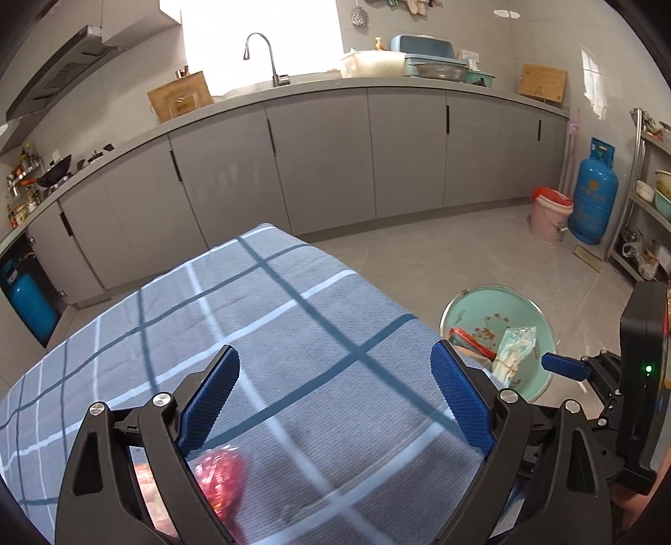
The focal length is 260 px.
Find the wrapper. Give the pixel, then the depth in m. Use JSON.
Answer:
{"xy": [222, 473], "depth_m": 0.139}

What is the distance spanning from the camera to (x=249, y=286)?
341mm

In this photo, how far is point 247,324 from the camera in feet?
0.949

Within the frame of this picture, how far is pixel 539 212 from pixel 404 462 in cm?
150.4

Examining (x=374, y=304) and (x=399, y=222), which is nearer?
(x=374, y=304)

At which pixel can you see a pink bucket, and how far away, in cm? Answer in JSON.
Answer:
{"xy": [547, 218], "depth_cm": 102.1}

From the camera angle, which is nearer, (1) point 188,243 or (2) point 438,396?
(2) point 438,396

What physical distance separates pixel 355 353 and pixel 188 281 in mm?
285

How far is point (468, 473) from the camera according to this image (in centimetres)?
13.4

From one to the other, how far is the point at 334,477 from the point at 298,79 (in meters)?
1.683

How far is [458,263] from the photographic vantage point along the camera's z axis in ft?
3.518

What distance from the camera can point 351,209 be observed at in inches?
48.12

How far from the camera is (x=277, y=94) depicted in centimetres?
81.9

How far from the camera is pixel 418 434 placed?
0.170m

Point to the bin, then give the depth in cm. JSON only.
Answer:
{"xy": [474, 306], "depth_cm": 42.4}

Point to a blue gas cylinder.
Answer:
(593,197)

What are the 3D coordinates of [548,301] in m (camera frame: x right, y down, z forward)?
(0.919, 0.111, 0.815)

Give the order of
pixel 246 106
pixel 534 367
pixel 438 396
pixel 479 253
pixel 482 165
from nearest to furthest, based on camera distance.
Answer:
pixel 438 396
pixel 534 367
pixel 246 106
pixel 479 253
pixel 482 165

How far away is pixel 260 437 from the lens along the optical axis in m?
0.186

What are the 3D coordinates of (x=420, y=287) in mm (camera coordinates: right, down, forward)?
(351, 49, 995)

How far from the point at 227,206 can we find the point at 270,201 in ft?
0.665
